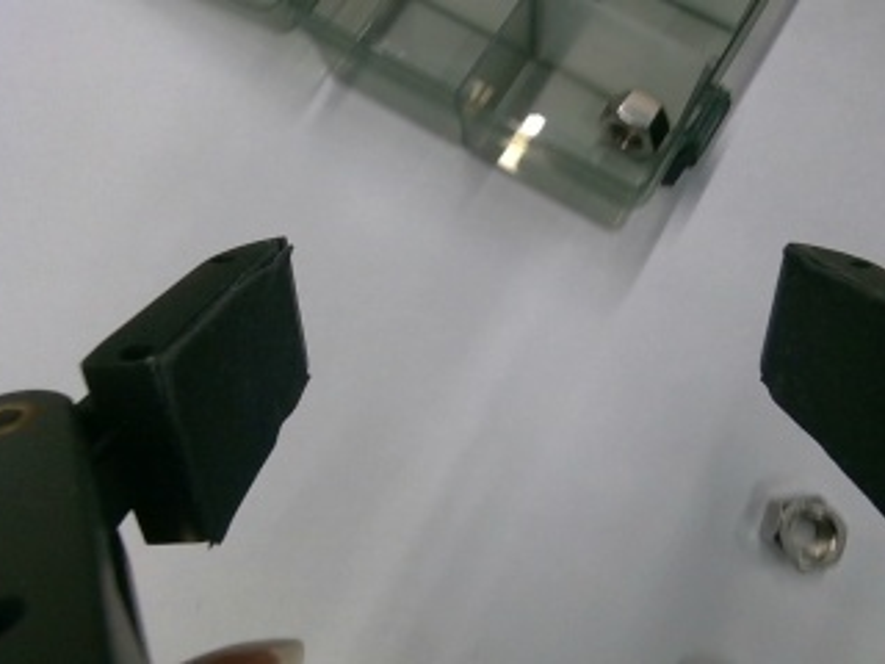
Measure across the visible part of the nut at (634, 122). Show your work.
True span: about 1.9 cm
Edges: (622, 147), (648, 95)
Apparent span = sqrt((648 - 622)^2 + (147 - 95)^2) = 58 px
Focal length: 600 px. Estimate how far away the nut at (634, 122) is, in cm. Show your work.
Distance from the camera = focal length * true span / apparent span = 600 * 1.9 / 58 = 19.7 cm
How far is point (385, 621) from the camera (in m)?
0.193
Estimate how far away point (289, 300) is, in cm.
9.6
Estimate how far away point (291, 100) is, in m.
0.229
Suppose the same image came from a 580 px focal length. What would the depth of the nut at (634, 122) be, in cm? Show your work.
Distance from the camera = focal length * true span / apparent span = 580 * 1.9 / 58 = 19.0 cm
